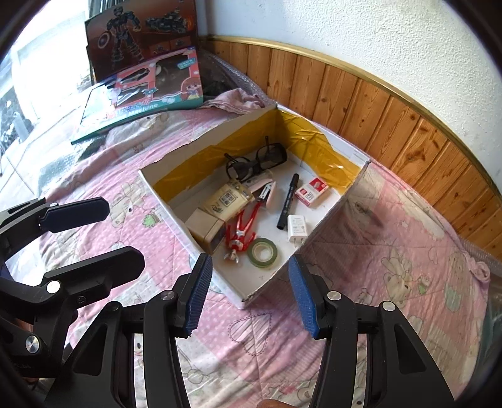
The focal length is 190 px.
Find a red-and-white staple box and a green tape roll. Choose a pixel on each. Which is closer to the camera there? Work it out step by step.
Red-and-white staple box: pixel (312, 191), depth ≈ 36.8 cm
Green tape roll: pixel (263, 252), depth ≈ 30.6 cm
Comparison: 30.6 < 36.8
Closer to the camera: green tape roll
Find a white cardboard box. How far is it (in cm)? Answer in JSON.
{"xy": [220, 154], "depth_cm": 35.3}
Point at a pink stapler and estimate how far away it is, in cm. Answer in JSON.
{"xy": [267, 191], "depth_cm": 35.5}
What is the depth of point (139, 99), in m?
0.468
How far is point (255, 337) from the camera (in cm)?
23.3
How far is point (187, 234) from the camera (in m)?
0.192
